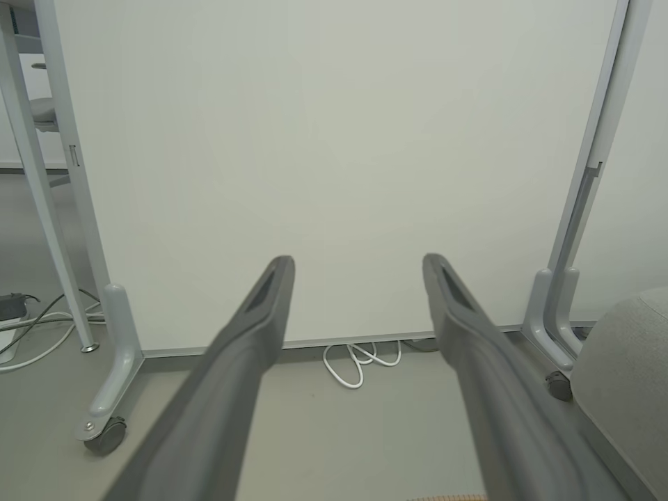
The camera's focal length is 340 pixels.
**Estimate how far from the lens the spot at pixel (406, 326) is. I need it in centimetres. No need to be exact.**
roughly 83 cm

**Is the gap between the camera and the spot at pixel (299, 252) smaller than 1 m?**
yes

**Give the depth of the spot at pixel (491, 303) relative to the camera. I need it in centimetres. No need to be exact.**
roughly 82 cm

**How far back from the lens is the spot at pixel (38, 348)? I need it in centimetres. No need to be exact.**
roughly 92 cm

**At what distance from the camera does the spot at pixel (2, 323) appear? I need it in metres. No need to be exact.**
roughly 0.97 m

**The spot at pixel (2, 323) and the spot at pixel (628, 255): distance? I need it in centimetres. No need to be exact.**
roughly 168 cm

